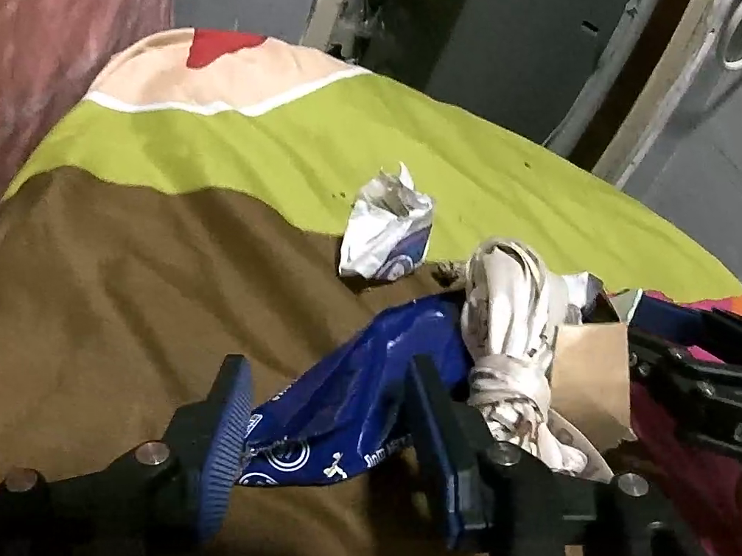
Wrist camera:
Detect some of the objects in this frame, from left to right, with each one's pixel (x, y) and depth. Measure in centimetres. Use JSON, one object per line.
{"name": "blue plastic wrapper", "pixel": [341, 418], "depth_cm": 9.9}
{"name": "crumpled white wrapper", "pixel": [387, 235], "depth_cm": 15.9}
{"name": "bundled white cable", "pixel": [513, 308], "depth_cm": 11.8}

